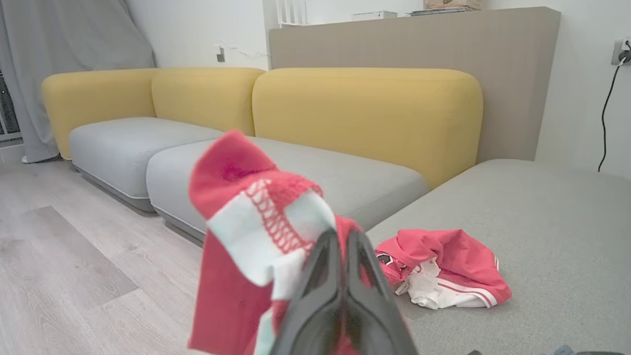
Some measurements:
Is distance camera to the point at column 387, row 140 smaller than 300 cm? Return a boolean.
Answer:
True
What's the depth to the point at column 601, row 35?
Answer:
~128 cm.
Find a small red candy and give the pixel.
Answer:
Not in this picture.
